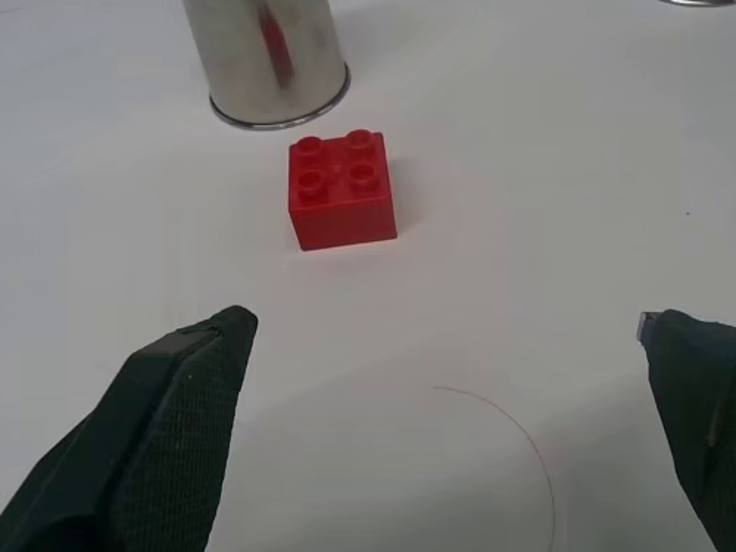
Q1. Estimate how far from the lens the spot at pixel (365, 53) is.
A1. Somewhere near 0.25 meters.

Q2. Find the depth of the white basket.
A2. I can't answer that: there isn't a white basket in the photo.

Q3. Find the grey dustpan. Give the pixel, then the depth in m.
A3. I can't see the grey dustpan here.

